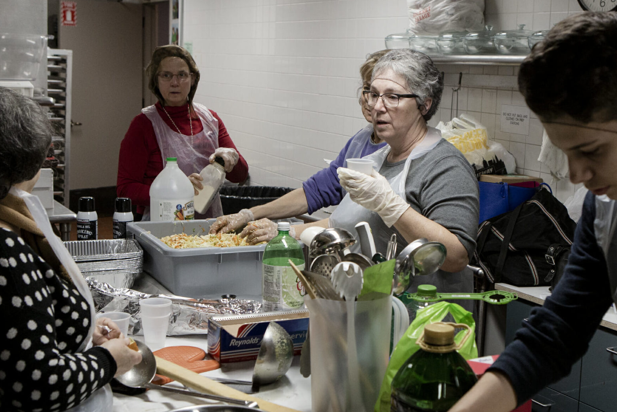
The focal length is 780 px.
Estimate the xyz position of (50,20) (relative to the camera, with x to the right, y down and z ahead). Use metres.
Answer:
(-3.36, -2.43, 10.75)

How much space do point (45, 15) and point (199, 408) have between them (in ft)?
12.8

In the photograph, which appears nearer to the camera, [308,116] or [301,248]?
[301,248]

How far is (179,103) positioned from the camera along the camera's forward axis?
15.4 feet

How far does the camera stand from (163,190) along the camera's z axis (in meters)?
3.39

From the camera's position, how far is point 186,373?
2.00 metres

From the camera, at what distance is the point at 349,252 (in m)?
1.78

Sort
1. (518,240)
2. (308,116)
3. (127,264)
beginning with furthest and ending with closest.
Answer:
(308,116), (518,240), (127,264)

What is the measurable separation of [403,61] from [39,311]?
174 centimetres

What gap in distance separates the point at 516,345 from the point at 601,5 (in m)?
2.78

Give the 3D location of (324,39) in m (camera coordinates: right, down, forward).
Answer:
(0.13, -1.29, 6.14)

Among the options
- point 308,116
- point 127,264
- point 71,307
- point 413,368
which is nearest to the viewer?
point 413,368

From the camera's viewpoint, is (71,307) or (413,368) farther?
(71,307)

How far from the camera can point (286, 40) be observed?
265 inches

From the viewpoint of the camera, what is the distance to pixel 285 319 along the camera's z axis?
2.15 meters

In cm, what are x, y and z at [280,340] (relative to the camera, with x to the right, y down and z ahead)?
(-7, 34, 201)

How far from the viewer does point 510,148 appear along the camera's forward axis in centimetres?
434

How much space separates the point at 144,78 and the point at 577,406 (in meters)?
8.40

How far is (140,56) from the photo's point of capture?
10.6 metres

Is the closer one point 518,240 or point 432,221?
point 432,221

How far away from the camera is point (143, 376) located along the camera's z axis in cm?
200

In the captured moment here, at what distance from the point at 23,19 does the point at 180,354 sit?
340 cm

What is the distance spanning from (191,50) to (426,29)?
15.5 ft
